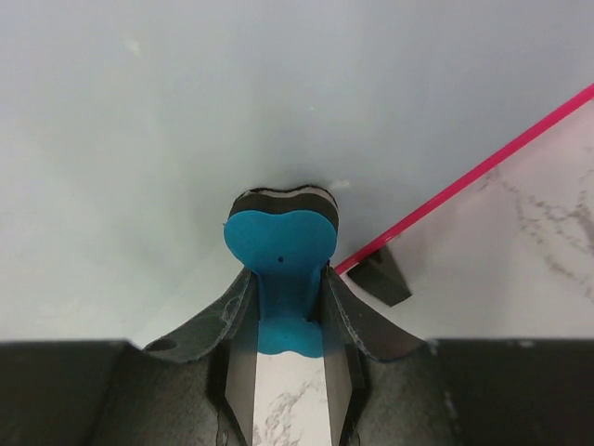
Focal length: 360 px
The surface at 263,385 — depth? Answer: 21 cm or so.
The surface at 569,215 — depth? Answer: 14 cm or so.
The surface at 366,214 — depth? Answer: 16 cm or so.
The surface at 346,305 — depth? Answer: 10 cm or so.
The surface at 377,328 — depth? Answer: 8 cm or so.
